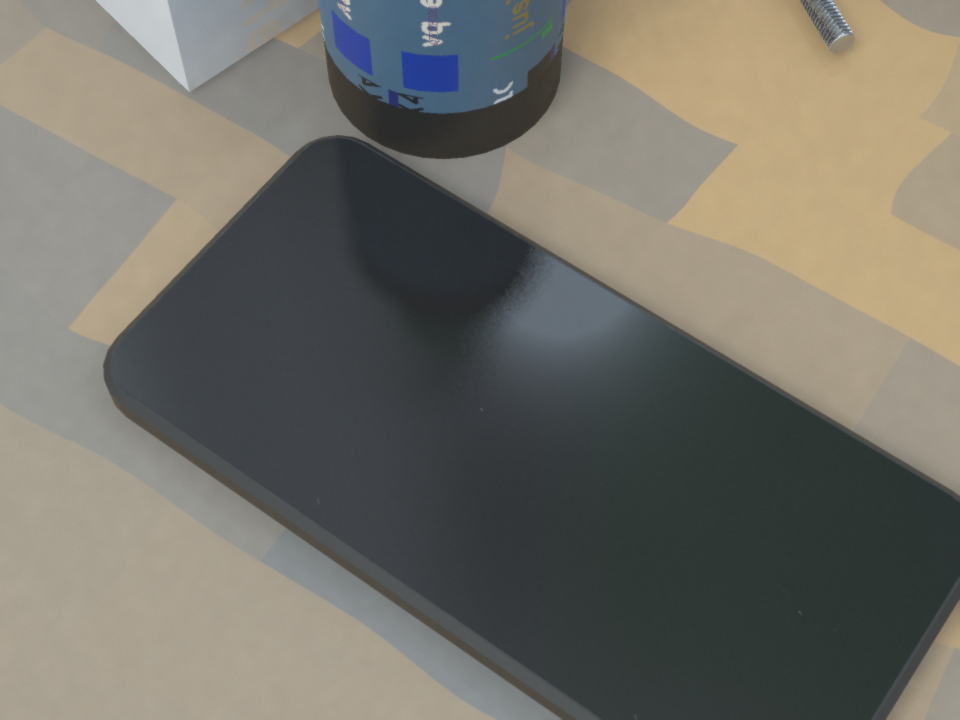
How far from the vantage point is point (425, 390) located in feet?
0.976

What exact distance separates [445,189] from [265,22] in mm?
57

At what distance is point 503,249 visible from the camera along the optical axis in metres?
0.313

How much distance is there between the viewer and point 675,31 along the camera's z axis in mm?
350

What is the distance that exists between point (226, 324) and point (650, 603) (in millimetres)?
94

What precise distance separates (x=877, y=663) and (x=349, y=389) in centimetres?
10.4

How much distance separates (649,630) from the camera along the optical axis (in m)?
0.275

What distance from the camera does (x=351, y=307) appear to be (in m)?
0.306

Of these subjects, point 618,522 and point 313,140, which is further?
point 313,140

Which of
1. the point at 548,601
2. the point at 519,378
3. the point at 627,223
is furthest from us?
the point at 627,223

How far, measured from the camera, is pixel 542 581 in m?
0.279

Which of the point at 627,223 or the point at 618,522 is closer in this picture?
the point at 618,522

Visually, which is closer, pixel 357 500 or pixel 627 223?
pixel 357 500

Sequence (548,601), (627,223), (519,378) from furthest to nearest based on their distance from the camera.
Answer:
1. (627,223)
2. (519,378)
3. (548,601)

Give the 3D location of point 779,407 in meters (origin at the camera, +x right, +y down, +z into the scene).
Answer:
(0.054, 0.009, 0.296)

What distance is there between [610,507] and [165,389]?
8.3 centimetres

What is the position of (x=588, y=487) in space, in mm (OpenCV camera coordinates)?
(19, 22, 288)

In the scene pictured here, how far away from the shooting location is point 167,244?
0.323 m

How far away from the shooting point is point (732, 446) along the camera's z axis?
0.958 feet

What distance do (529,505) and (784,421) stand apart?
49 mm

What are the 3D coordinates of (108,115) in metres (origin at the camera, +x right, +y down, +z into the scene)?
(-0.077, -0.051, 0.339)

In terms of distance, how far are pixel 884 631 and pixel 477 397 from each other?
3.21 inches

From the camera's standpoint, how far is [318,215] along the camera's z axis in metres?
0.317
